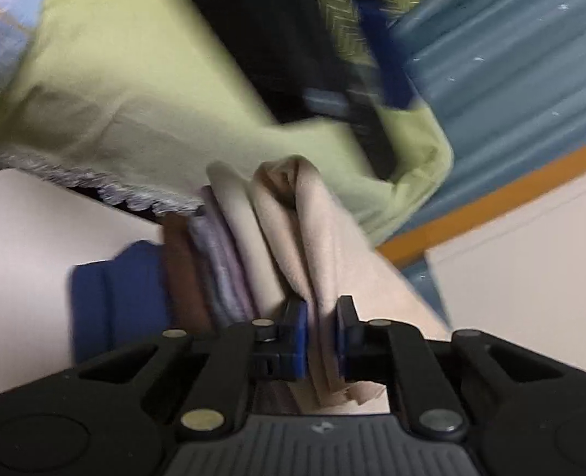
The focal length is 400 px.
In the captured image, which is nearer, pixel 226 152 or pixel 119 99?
pixel 119 99

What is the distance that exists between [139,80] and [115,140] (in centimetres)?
9.4

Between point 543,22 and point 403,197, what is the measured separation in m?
0.756

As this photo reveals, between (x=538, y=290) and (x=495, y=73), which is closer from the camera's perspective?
(x=538, y=290)

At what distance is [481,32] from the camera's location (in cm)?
110.6

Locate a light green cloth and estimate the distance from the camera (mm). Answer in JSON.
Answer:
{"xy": [157, 95], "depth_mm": 470}

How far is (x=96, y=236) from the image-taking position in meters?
0.280

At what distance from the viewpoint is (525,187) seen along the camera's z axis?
0.405 m

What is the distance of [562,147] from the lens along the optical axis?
0.961 m

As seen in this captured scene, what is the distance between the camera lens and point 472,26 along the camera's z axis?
3.686ft

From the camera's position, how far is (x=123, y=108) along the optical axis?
17.88 inches

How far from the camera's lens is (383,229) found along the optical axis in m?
1.033

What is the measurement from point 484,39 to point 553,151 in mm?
440

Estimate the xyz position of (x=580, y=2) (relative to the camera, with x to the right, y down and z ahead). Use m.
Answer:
(0.913, -0.739, 0.888)

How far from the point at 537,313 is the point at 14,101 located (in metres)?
0.621

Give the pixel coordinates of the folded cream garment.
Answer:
(315, 226)

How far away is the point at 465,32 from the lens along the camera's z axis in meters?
1.139

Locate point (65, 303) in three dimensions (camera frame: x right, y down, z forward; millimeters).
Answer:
(-151, 46, 237)

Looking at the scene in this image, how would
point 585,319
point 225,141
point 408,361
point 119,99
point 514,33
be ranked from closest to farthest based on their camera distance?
point 408,361 → point 585,319 → point 119,99 → point 225,141 → point 514,33
